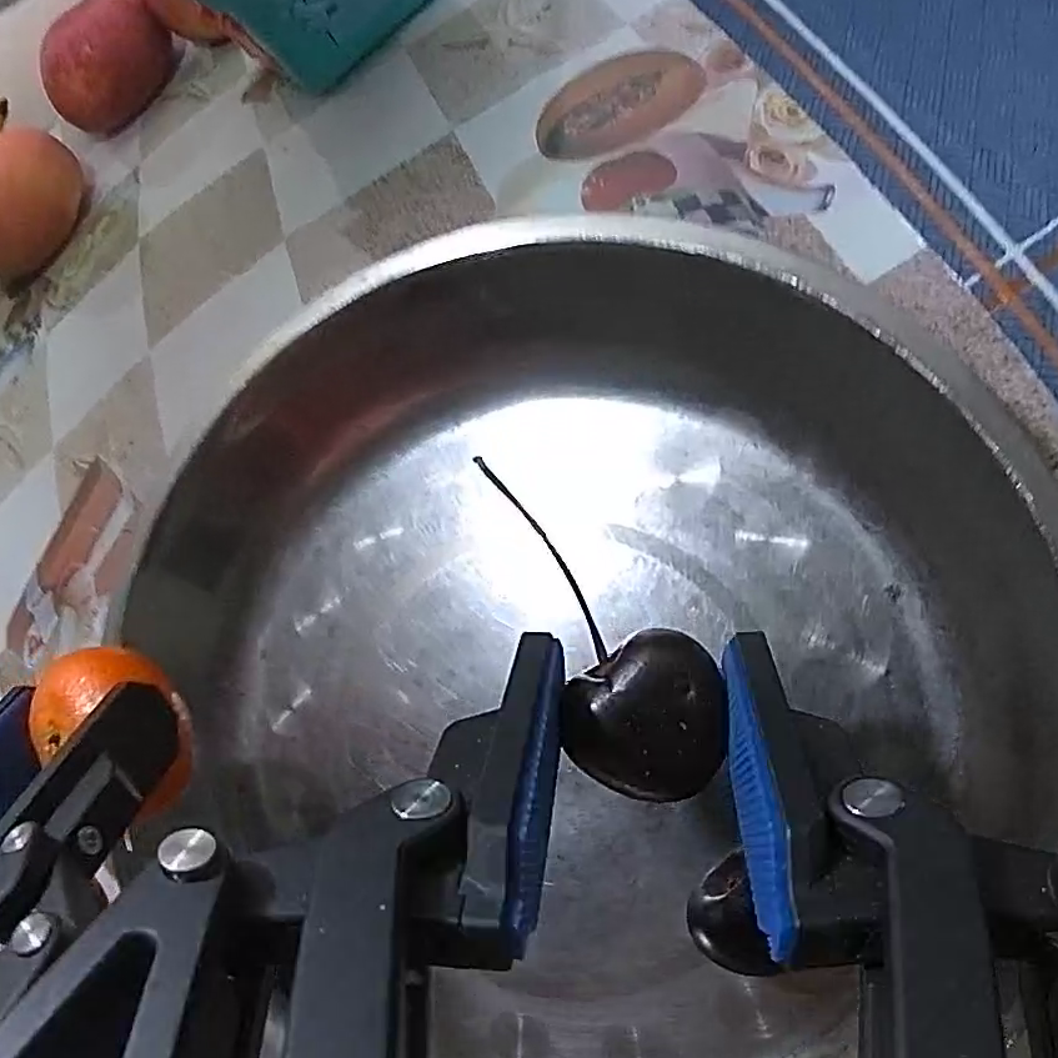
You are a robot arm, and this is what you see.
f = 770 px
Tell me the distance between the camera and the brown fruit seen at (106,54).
~25.9 cm
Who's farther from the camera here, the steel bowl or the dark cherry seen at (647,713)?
the steel bowl
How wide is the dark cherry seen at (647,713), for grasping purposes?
~2.6 cm
